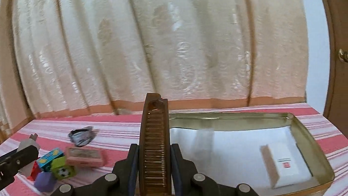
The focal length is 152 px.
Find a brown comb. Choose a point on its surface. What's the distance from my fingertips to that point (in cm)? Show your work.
Where the fingertips would meet: pixel (154, 150), depth ≈ 12.9 cm
Brown comb: pixel (154, 132), depth ≈ 12.4 cm
Ahead = object depth - fingertip depth = 12.4 - 12.9 = -0.5 cm
Right of the fingertips ≈ 0.0 cm
Down from the fingertips ≈ -1.8 cm
Distance = sqrt(ahead^2 + right^2 + down^2) = sqrt((-0.5)^2 + 0.0^2 + (-1.8)^2) = 1.9 cm
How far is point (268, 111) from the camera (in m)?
0.348
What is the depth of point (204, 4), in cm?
31.5
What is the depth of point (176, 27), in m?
0.339
